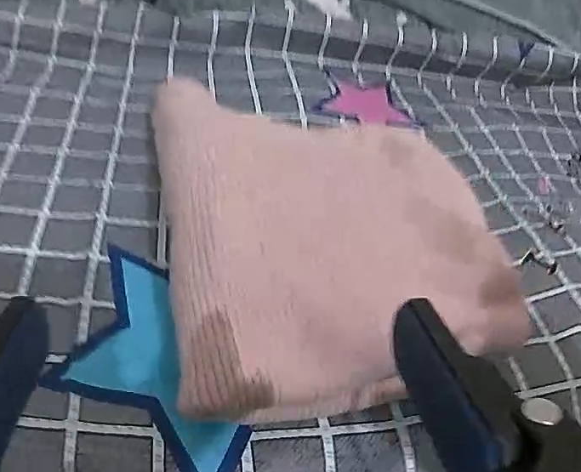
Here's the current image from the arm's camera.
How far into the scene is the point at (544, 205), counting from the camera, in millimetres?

459 mm.

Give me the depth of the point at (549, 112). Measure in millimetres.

630 mm.

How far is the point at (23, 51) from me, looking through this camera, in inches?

18.3 in.

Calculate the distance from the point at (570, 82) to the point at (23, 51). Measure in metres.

0.692 m.

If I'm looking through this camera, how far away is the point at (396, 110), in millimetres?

543 mm.

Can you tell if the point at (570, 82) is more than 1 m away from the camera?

Nope.

